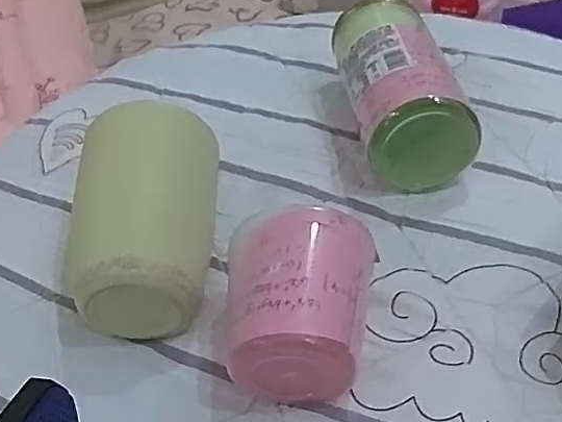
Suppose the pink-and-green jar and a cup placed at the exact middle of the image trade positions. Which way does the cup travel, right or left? Right
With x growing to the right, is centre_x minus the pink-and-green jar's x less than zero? Yes
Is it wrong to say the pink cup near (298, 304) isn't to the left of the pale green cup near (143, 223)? No
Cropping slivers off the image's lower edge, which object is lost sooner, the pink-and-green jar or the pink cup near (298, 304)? The pink cup
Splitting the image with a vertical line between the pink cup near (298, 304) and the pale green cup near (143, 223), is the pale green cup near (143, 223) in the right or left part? Left
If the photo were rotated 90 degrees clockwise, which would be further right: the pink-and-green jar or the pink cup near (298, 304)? The pink-and-green jar
